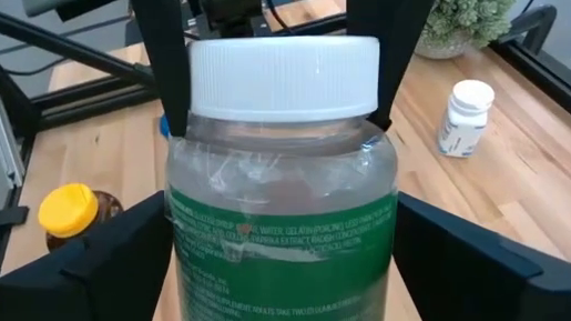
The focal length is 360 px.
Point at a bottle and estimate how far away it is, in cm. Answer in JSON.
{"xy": [281, 178], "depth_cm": 7.6}
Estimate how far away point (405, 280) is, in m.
0.094
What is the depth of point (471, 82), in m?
0.386
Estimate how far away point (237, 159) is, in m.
0.079
